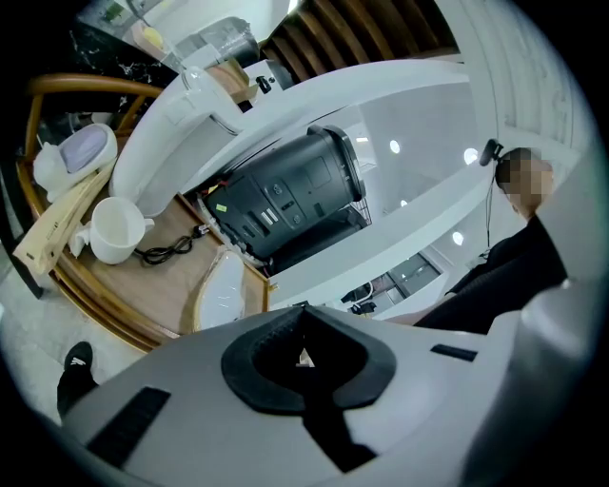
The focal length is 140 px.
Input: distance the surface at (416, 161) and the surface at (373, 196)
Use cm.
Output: About 171.3 centimeters.
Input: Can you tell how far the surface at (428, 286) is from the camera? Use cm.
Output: About 407.8 centimeters.
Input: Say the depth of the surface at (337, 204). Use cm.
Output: About 93.6 centimeters.
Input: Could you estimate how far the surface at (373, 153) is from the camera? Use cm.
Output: About 356.7 centimeters.
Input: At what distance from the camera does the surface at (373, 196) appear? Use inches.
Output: About 172.9 inches.
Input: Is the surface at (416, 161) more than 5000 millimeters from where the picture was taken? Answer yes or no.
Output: No.
